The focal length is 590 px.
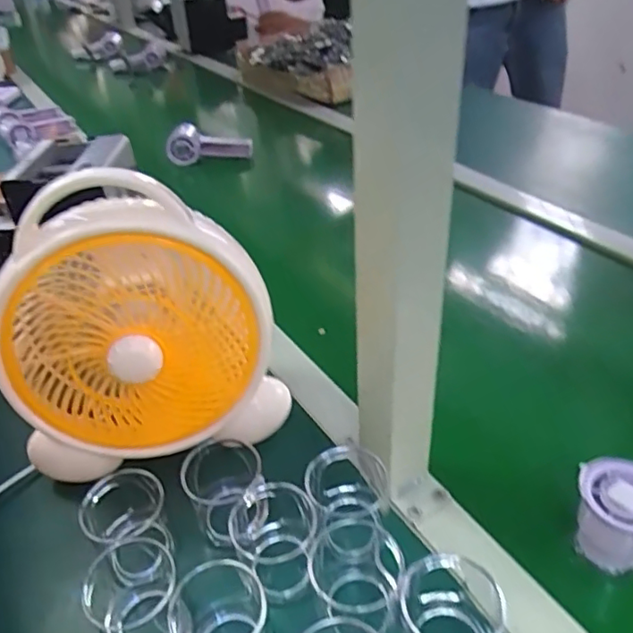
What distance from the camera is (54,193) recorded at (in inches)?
15.35

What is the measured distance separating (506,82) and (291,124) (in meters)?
0.735

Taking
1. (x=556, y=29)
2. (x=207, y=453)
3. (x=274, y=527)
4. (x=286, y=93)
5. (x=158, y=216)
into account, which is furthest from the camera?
(x=556, y=29)

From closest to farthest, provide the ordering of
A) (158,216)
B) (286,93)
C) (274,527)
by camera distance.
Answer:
(158,216) < (274,527) < (286,93)

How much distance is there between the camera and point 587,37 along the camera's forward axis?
77.80 inches

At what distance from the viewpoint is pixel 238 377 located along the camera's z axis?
0.479 m

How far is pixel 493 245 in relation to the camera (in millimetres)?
2115

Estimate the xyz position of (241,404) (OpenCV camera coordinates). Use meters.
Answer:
(-0.064, 0.074, 0.500)

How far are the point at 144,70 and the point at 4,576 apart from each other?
1.672 meters

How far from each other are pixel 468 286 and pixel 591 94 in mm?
872

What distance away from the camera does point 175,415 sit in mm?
488

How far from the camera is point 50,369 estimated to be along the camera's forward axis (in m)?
0.528

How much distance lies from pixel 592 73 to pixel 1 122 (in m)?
1.907

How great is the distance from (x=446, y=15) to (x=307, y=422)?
35.6cm

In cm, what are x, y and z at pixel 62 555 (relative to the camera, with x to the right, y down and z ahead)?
(-20.1, 18.9, 46.5)

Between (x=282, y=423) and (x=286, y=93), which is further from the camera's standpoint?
(x=286, y=93)

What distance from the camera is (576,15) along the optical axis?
1.919 meters

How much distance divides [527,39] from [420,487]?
1.556 metres

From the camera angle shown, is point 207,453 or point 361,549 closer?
point 361,549

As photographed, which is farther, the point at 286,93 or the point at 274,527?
the point at 286,93

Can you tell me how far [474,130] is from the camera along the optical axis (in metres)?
1.112

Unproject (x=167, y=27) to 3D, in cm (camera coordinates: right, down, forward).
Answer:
(-53.7, -104.2, 207.3)

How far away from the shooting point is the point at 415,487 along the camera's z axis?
1.586ft
